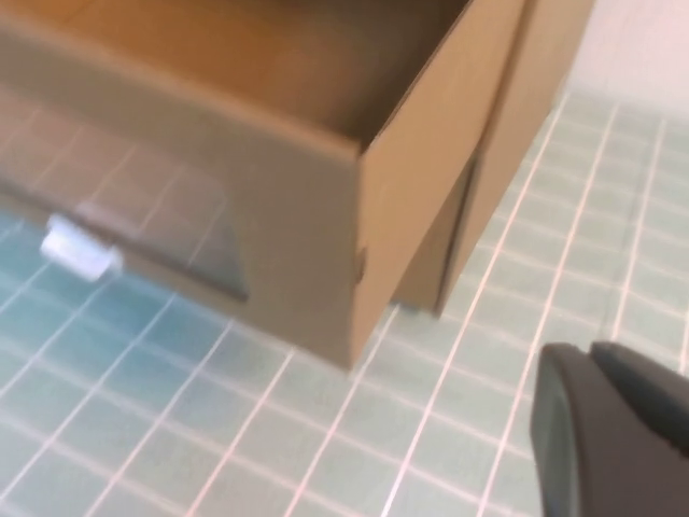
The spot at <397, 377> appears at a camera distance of 42.7 centimetres.
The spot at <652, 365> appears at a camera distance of 10.2 centimetres.
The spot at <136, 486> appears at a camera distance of 36.8 centimetres.
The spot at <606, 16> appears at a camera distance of 63.2 centimetres.
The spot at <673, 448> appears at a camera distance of 7.8 centimetres.
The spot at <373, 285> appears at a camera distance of 24.1 centimetres.
